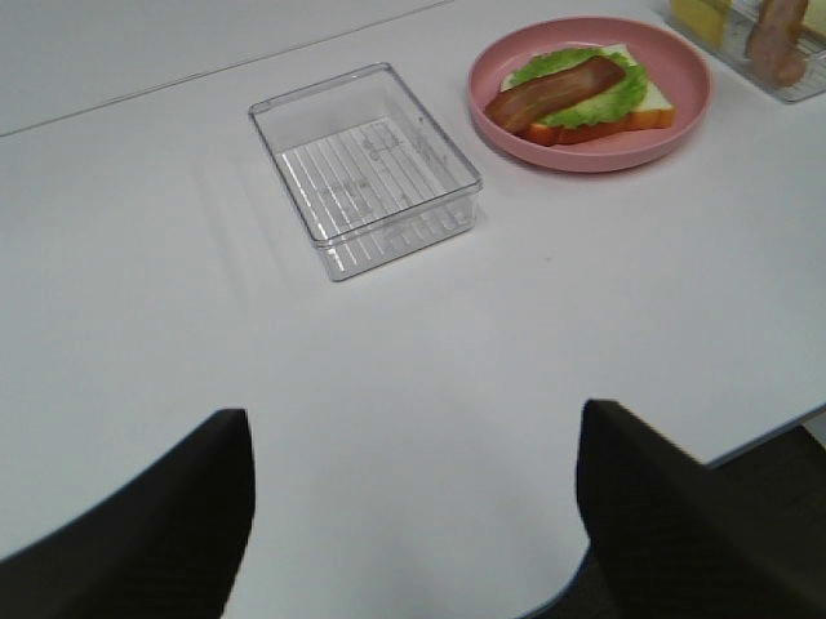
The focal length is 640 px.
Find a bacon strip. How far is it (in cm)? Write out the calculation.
Position in the image: (514, 108)
Edge pixels: (492, 120), (613, 62)
Size in pixels = sqrt((613 - 492)^2 + (120 - 62)^2) = 134 px
Actual size: about 11.9 cm
Depth = focal length * actual size / size in pixels = 640 * 11.9 / 134 = 56.8 cm
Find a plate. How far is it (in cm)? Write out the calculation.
Position in the image: (678, 70)
Edge pixels: (469, 94), (710, 94)
Size in pixels = 710 - 469 = 241 px
Actual size: about 20.4 cm
Depth = focal length * actual size / size in pixels = 640 * 20.4 / 241 = 54.2 cm
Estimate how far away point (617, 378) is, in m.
0.404
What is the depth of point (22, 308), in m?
0.486
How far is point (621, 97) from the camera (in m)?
0.544
